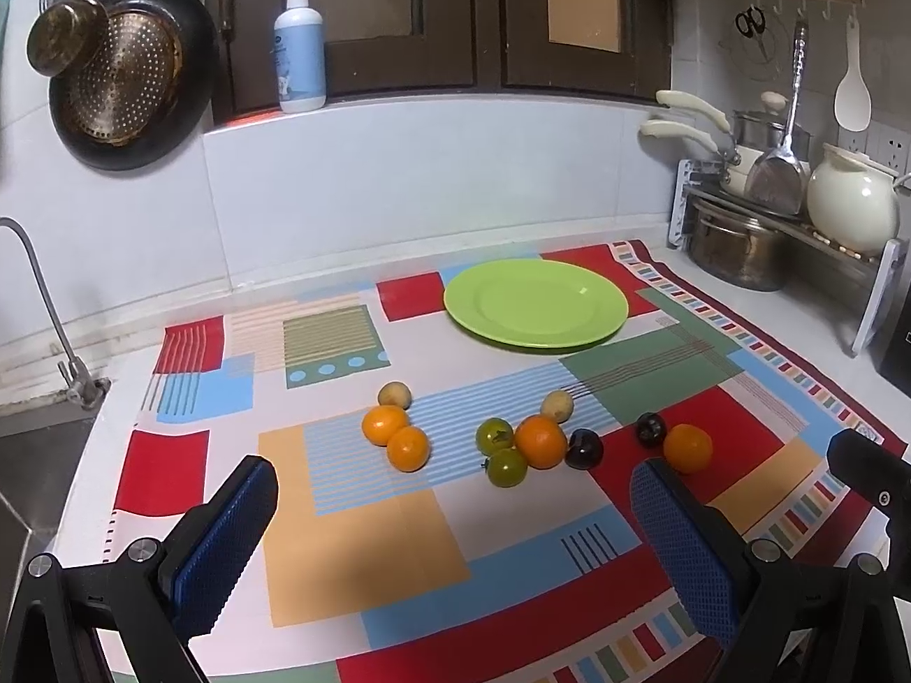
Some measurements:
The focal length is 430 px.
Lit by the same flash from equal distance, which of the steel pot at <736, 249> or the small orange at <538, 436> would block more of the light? the steel pot
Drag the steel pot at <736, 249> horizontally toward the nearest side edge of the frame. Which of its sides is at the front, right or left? right
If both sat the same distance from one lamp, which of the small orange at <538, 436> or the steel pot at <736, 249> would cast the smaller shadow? the small orange
